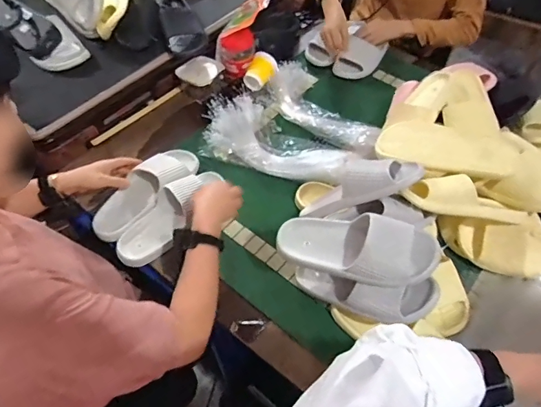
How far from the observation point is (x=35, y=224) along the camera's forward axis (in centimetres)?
74.2

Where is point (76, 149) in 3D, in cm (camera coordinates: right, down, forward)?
(-45.4, -12.8, 100.2)

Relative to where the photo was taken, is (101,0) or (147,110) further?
(147,110)

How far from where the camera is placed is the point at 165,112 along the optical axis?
1116 millimetres

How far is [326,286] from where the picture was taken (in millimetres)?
769

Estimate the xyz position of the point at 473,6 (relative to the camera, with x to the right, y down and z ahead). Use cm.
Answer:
(55.7, -54.1, 111.9)

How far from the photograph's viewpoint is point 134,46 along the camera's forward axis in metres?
1.06

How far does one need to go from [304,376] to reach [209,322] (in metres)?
0.19

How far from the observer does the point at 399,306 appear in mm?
670

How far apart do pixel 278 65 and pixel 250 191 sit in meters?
0.37

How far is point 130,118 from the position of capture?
1075 mm

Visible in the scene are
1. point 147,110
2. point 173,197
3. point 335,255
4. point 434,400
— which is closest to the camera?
point 434,400

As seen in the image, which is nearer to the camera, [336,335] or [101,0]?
[336,335]

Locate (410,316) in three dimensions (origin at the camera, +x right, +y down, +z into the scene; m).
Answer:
(0.228, 0.184, 0.671)

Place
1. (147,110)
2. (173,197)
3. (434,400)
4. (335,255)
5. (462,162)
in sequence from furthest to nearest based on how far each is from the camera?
1. (147,110)
2. (173,197)
3. (462,162)
4. (335,255)
5. (434,400)

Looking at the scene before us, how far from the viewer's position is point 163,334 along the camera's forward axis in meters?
0.63

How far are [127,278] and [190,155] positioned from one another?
1.018 ft

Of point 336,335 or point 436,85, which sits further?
point 436,85

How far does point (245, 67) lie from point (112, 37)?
33.0 cm

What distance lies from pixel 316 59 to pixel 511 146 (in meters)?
0.58

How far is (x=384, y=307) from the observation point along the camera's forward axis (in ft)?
2.23

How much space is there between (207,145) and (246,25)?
12.71 inches

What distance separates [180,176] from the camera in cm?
92.2
